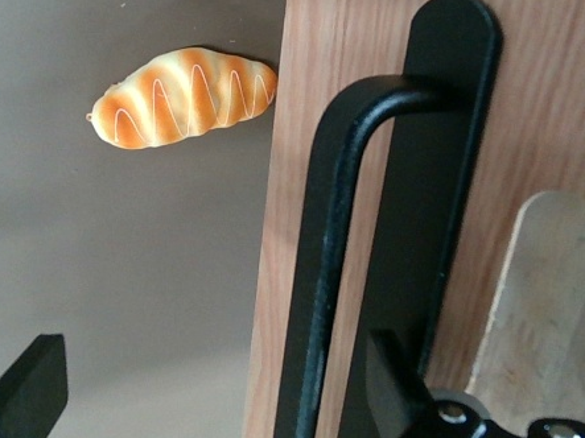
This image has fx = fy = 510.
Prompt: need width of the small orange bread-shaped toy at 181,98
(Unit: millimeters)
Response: roughly 60 mm

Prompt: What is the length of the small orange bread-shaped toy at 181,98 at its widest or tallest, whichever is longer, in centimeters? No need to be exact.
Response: roughly 13 cm

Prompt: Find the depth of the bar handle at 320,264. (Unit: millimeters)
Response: roughly 130 mm

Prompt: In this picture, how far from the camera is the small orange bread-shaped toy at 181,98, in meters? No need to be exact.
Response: roughly 0.34 m

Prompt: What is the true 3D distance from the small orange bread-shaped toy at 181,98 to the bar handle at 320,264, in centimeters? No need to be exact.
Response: roughly 23 cm

